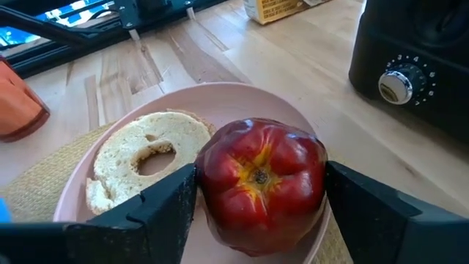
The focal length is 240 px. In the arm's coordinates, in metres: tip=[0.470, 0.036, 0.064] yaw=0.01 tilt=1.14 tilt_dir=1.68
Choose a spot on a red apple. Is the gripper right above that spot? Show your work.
Red apple: at (259, 183)
Going straight down, the gripper lands at: (262, 173)
Gap right in the picture ≈ 0.000 m
Gap up in the picture ≈ -0.010 m
Picture right, in the arm's axes = (cos(yaw), sin(yaw)) = (cos(0.01), sin(0.01)) = (1.000, 0.010)
Picture up, in the arm's axes = (-sin(yaw), cos(yaw)) = (-0.010, 1.000)
Move = gap right × picture right + gap up × picture up = 0.000 × (1.000, 0.010) + (-0.010) × (-0.010, 1.000) = (0.000, -0.010) m
Goal = tip + move = (0.470, 0.036) + (0.000, -0.010) = (0.470, 0.026) m
Distance to move = √(0.000² + (-0.010)²) = 0.010 m
Lined up (within 0.02 m)? 0.010 < 0.02, so yes
